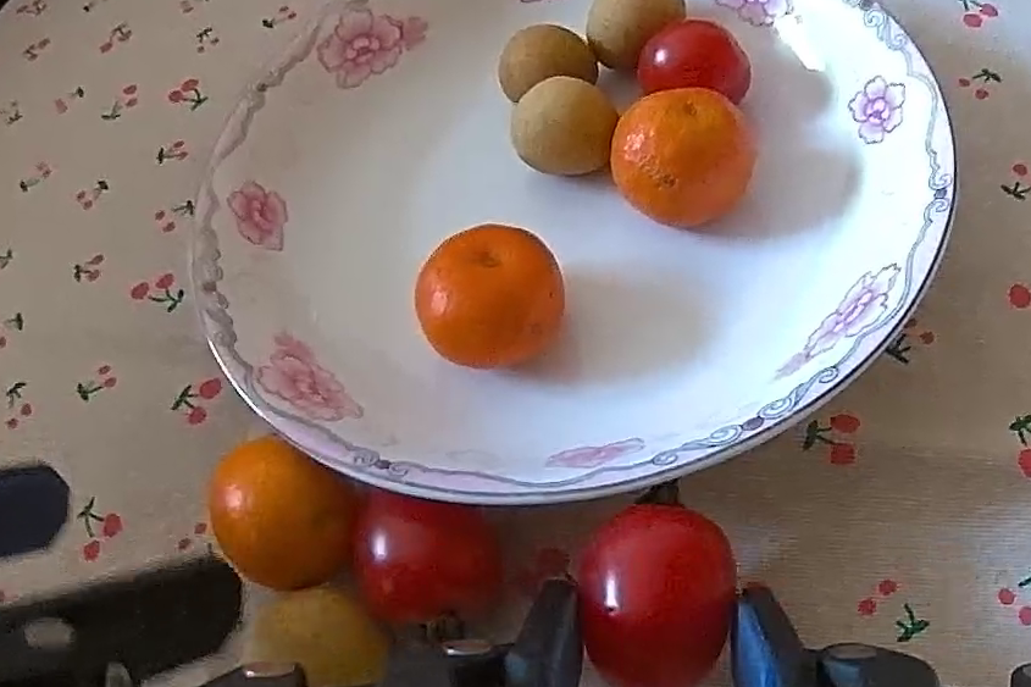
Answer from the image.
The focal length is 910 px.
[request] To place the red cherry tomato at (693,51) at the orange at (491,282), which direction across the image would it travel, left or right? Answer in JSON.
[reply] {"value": "left"}
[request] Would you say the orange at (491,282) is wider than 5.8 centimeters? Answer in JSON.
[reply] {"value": false}
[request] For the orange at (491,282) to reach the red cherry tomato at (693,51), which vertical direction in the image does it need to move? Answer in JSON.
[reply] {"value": "up"}
